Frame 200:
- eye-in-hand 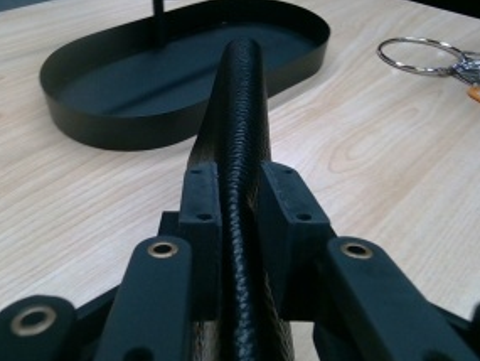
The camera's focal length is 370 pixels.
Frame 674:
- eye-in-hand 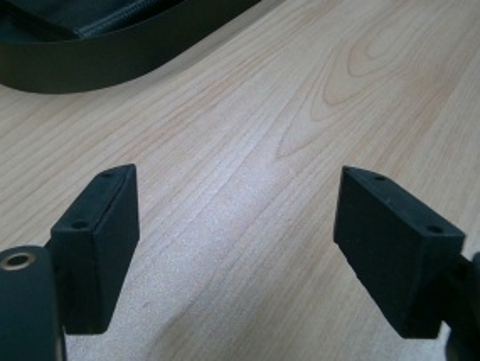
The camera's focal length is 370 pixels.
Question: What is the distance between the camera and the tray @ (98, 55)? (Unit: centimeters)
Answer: 18.0 centimeters

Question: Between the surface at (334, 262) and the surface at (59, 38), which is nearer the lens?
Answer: the surface at (334, 262)

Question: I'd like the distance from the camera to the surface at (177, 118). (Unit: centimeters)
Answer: 18.1 centimeters

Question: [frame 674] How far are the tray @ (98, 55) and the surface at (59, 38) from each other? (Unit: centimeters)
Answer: 4.5 centimeters

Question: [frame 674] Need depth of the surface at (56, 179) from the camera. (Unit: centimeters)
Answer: 15.4 centimeters

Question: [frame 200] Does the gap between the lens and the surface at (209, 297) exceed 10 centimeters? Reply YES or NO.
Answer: NO

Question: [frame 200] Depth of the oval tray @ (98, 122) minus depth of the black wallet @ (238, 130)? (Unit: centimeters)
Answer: 8.4 centimeters

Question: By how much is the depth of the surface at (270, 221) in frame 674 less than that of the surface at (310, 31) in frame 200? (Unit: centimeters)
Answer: 26.3 centimeters

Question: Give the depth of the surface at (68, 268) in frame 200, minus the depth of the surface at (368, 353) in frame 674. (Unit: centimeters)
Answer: 7.3 centimeters

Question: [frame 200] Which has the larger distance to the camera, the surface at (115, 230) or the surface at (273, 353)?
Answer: the surface at (115, 230)

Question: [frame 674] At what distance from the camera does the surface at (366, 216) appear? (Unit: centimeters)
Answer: 8.8 centimeters

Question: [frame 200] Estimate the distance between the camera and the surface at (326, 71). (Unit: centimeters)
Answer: 37.1 centimeters

